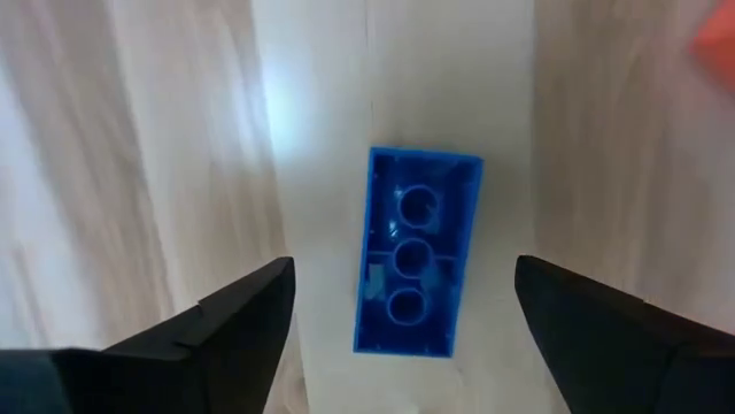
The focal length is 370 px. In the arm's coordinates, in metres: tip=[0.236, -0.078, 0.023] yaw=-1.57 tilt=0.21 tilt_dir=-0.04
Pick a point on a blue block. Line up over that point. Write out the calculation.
Blue block: pixel (415, 266)
Going straight down, the gripper lands at: (404, 272)
Gap right in the picture ~ 0.003 m
Gap up in the picture ~ 0.002 m
Picture right, in the arm's axes = (cos(yaw), sin(yaw)) = (cos(-1.57), sin(-1.57)) = (0.001, -1.000)
Picture up, in the arm's axes = (-sin(yaw), cos(yaw)) = (1.000, 0.001)
Move = gap right * picture right + gap up * picture up = 0.003 * (0.001, -1.000) + 0.002 * (1.000, 0.001) = (0.002, -0.003) m
Target = tip + move = (0.236, -0.078) + (0.002, -0.003) = (0.238, -0.081) m
Distance to move = sqrt(0.002**2 + (-0.003)**2) = 0.004 m
Lined up before moving (within 0.02 m)? 0.004 < 0.02, so yes
